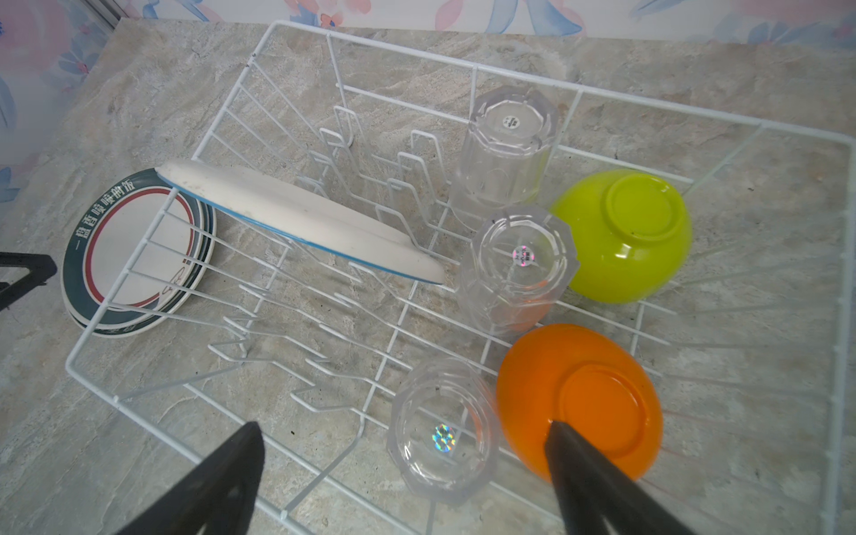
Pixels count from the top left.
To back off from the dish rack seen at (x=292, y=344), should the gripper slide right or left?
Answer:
right
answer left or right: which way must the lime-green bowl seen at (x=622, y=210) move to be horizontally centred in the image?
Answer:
left
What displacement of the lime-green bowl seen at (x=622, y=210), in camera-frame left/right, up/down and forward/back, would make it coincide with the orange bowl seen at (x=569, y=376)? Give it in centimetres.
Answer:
left 5.3cm, down 10.8cm, back 2.3cm
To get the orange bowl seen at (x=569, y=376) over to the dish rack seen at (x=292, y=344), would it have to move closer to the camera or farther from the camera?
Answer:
farther
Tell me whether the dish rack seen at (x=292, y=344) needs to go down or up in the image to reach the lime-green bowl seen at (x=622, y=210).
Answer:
up
